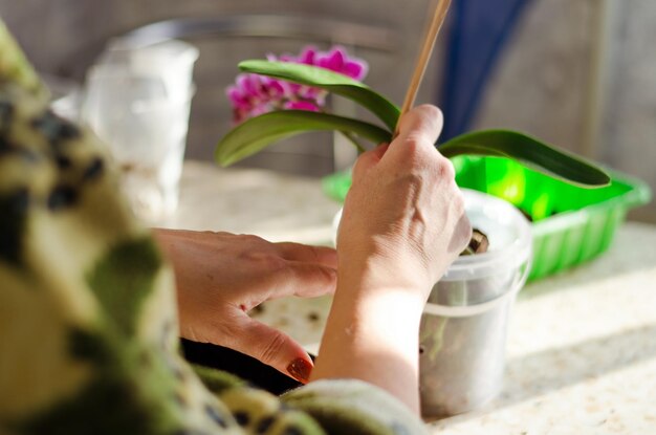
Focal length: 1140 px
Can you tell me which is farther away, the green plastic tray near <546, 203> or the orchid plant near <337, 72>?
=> The green plastic tray
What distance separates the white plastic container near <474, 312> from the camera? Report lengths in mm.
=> Roughly 740 millimetres
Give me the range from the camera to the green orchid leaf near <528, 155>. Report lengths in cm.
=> Roughly 72.8 centimetres
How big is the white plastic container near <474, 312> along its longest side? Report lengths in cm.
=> Roughly 14.8 centimetres
